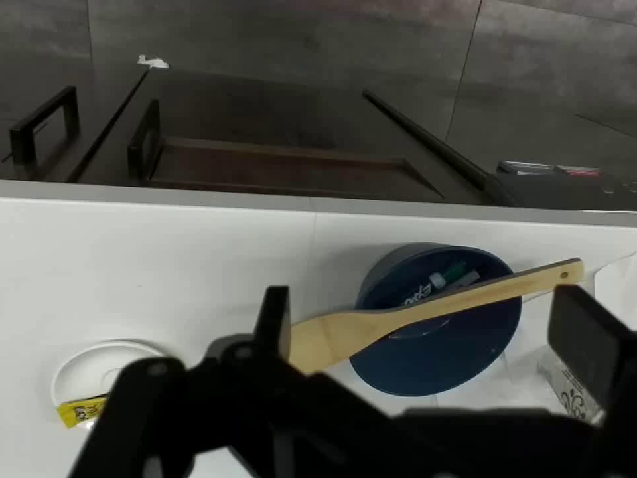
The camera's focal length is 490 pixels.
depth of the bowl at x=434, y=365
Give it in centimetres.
About 51.5 centimetres
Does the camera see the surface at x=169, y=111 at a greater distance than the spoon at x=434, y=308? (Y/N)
Y
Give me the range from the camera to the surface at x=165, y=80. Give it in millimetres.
About 1009 millimetres
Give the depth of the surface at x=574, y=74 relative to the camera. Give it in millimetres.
About 1316 millimetres
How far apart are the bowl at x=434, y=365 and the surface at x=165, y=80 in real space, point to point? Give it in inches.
About 31.6 inches
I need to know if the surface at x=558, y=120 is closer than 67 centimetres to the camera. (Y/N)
N
